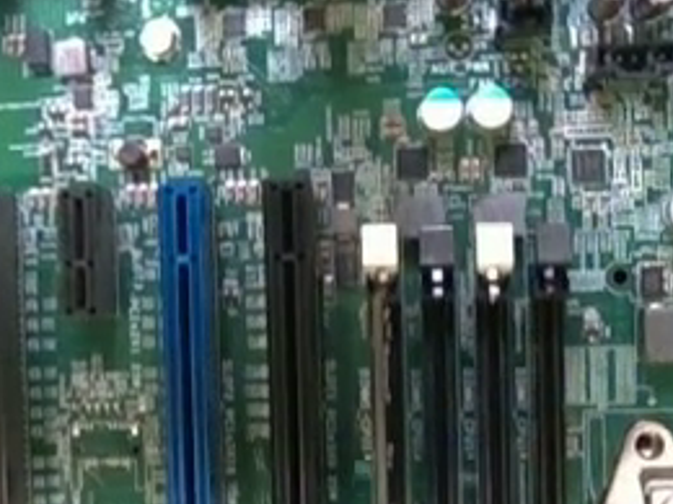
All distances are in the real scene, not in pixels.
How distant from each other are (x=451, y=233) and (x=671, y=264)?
47 mm

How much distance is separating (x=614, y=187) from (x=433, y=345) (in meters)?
0.046

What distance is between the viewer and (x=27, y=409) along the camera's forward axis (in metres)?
0.207

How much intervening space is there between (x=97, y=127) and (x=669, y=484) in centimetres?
13.2

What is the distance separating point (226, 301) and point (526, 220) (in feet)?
0.200

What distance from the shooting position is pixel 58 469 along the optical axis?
20.7cm

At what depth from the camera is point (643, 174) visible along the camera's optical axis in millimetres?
197

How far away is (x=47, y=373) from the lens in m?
0.207

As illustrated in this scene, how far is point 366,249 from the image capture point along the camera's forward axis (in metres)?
0.183

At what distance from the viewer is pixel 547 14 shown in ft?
0.594

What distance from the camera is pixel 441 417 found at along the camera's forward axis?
19.7cm

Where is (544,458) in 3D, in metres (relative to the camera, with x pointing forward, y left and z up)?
(0.195, -0.040, -0.040)

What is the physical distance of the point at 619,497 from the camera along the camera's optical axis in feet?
0.639

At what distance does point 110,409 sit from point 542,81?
108mm

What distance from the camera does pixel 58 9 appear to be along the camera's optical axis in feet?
0.679

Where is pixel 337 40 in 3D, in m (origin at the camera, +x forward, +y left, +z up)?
(0.202, 0.000, 0.042)

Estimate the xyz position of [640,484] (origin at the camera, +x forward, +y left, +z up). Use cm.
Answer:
(19.3, -5.8, -4.4)

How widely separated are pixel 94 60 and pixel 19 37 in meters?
0.016
